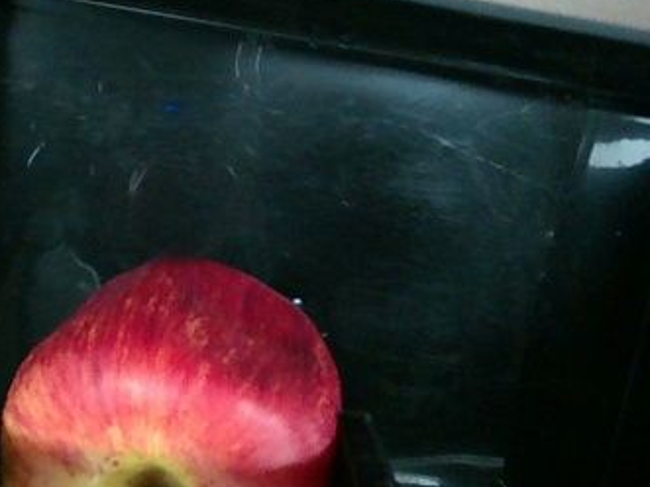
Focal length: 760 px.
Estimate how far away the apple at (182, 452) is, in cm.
14.2
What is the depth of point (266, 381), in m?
0.137
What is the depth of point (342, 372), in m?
0.318
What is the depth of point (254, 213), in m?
0.308
